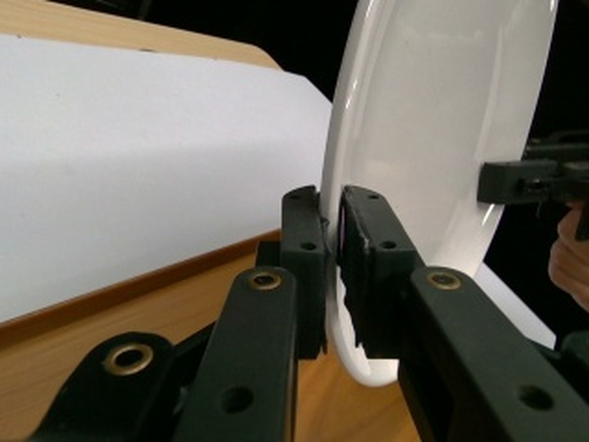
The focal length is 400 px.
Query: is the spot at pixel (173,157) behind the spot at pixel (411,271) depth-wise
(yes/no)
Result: yes
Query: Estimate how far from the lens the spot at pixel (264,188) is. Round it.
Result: Depth: 14 inches.
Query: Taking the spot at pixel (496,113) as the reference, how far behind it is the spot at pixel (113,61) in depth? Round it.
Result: 6 inches, approximately.
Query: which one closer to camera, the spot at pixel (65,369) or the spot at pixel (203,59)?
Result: Should be the spot at pixel (65,369).
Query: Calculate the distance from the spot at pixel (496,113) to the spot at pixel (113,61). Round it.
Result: It's about 12 inches.
